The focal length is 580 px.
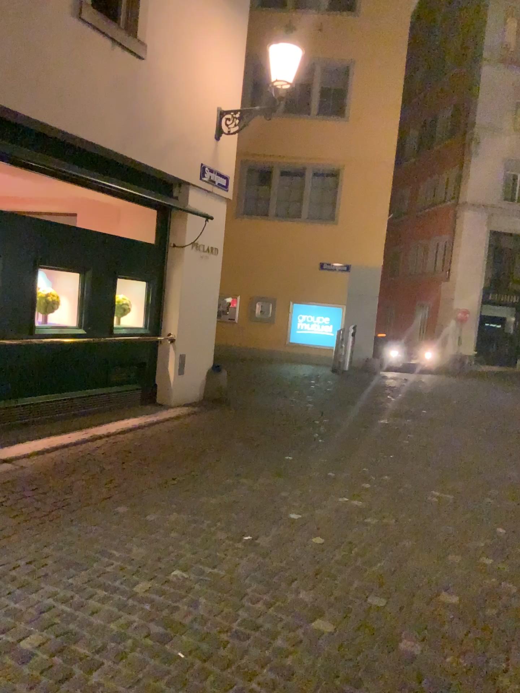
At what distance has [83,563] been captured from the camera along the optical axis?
3225 millimetres

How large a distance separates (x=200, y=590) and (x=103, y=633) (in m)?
0.58

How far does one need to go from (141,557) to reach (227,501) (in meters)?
1.15

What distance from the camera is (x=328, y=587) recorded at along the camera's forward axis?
313 cm

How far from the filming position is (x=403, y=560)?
140 inches

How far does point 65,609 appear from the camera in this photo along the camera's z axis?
2746 millimetres

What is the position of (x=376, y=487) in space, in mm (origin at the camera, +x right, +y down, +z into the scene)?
(989, 1250, 4848)

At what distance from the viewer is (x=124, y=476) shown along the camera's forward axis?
4.83 meters

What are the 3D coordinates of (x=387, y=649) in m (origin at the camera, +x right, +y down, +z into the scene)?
(0.59, 1.42, 2.63)

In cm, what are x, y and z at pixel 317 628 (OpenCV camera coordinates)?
(27, 137, 274)

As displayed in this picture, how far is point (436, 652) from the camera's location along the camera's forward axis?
104 inches

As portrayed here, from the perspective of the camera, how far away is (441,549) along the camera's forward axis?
3777mm

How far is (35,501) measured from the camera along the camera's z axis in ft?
13.6

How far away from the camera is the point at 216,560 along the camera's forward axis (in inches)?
132
